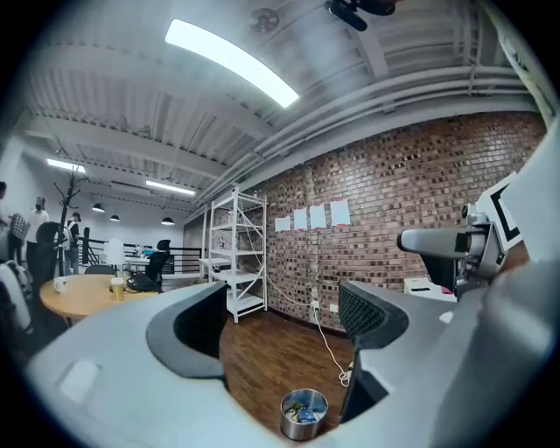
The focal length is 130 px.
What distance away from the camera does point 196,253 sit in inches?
165.44

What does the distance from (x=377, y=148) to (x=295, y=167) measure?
1.179 m

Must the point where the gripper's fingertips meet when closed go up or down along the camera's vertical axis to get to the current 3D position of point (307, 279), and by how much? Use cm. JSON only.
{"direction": "down", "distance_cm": 71.4}

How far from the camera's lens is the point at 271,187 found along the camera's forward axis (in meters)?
2.287

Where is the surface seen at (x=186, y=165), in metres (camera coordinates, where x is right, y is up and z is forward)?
(-1.901, 1.083, 2.202)

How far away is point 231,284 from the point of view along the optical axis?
1646mm

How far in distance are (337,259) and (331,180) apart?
957 mm

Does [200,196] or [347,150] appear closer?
[347,150]

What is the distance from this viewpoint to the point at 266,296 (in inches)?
78.30

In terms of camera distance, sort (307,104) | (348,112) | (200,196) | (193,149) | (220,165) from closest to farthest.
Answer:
(348,112) → (307,104) → (193,149) → (220,165) → (200,196)

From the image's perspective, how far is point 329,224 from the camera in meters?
1.522

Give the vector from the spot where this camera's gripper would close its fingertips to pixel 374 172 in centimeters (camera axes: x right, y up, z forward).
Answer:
(100.4, 56.8, 111.6)

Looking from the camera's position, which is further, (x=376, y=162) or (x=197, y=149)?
(x=197, y=149)

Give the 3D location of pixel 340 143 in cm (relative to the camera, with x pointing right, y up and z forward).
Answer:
(77.3, 100.3, 152.1)

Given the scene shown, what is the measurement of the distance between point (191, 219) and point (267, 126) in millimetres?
4698

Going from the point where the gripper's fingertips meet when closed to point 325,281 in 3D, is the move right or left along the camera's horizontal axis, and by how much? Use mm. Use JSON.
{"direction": "right", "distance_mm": 510}

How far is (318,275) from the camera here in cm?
151.1

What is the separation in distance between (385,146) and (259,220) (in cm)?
216.3

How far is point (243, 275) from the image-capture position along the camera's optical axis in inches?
82.80

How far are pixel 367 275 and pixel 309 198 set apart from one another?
115.9 centimetres

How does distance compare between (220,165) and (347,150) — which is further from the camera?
(220,165)

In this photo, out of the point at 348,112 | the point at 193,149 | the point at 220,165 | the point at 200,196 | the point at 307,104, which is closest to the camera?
the point at 348,112

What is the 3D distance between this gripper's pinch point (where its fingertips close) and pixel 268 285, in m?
2.186

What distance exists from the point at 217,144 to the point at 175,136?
0.809 meters

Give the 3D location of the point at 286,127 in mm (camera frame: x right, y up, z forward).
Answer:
(56, 1169, 1469)

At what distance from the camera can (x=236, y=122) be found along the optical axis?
144.3cm

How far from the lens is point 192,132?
1.772 meters
